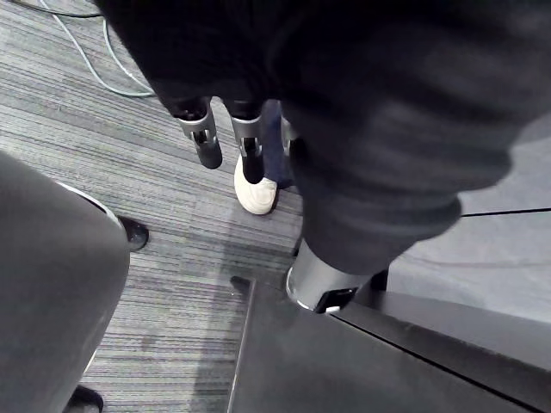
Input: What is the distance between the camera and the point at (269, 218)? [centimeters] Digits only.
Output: 66.5
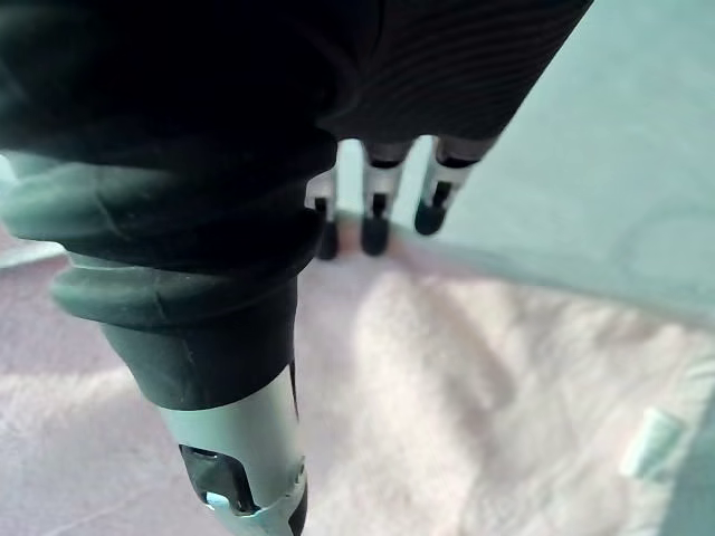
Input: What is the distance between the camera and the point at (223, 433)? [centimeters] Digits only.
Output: 7.8
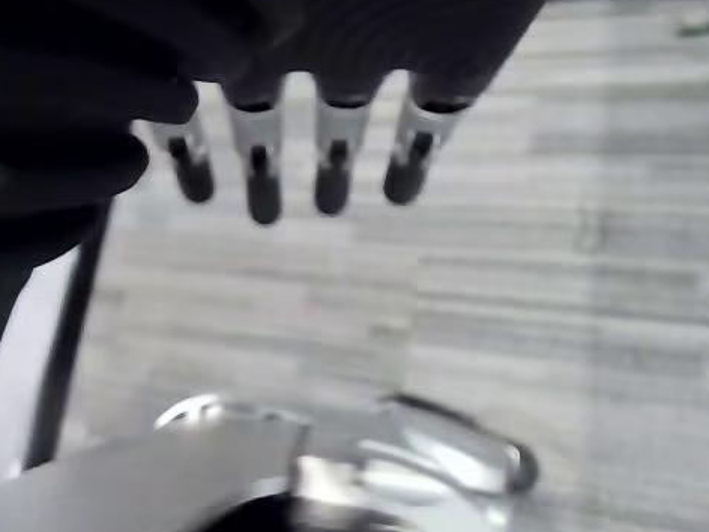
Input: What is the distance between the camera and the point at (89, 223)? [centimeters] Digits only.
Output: 11.5
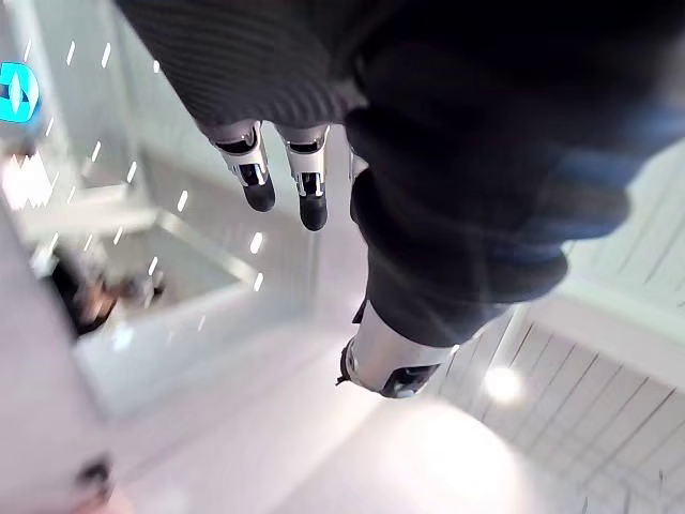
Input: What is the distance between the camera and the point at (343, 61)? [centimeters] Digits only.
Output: 5.9
